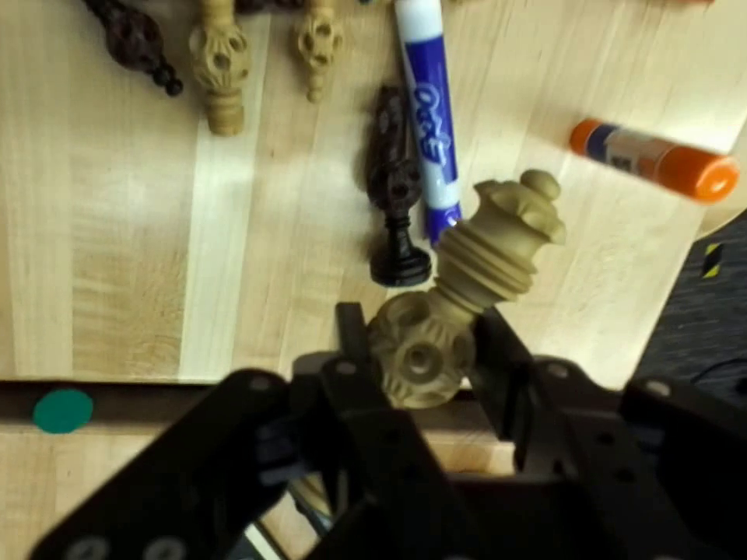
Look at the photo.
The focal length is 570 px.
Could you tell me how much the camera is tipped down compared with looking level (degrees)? 59
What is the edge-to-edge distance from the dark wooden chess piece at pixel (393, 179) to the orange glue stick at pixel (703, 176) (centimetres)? 8
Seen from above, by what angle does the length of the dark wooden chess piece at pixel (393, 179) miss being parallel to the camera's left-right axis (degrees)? 89
